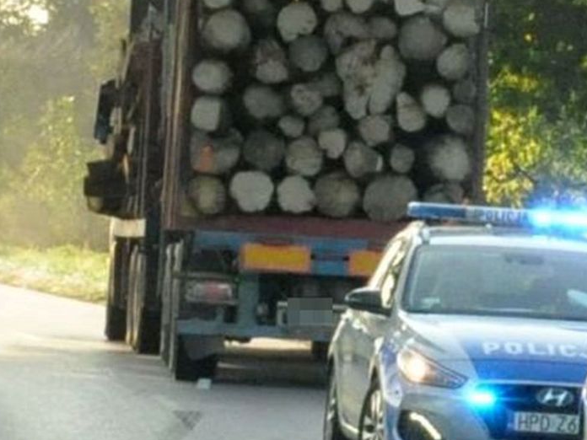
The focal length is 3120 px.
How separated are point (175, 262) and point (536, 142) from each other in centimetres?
2784

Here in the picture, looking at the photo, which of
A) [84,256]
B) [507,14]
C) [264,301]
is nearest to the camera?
[264,301]

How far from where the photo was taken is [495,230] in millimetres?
19327

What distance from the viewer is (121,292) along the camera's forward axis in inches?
1317

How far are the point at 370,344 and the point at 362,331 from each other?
0.46 metres

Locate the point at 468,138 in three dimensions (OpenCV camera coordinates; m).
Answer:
(1.54, -0.72, 27.47)

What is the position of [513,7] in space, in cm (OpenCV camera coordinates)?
(253, -245, 3584)

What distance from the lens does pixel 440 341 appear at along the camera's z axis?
17.3 metres

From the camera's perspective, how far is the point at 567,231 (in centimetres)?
1940

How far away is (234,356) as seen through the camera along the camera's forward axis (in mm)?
31502

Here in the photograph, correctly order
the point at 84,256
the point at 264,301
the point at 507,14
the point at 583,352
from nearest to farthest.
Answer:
the point at 583,352 < the point at 264,301 < the point at 507,14 < the point at 84,256

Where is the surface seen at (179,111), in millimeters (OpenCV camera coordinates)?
(-992, -941, 27075)

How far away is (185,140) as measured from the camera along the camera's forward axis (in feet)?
88.9

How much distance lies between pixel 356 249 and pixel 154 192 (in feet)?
13.2

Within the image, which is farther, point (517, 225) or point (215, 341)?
point (215, 341)

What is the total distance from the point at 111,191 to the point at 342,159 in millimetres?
6007

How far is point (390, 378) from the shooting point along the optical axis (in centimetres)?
1732

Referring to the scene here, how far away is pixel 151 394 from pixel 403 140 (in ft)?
13.3

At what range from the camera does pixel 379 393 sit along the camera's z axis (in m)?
17.5

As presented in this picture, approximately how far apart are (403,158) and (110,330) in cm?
790

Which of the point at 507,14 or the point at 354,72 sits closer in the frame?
the point at 354,72

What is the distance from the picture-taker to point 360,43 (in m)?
27.3

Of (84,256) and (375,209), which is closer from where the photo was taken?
(375,209)
